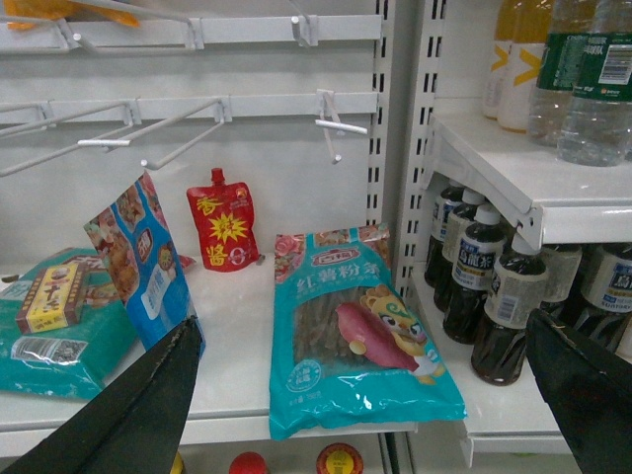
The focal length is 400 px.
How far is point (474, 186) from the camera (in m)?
0.437
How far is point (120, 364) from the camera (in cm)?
49.1
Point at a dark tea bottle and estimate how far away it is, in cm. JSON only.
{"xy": [520, 274], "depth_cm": 44.8}
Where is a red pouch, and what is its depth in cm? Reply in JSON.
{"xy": [222, 209], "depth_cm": 63.1}
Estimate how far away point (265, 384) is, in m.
0.464
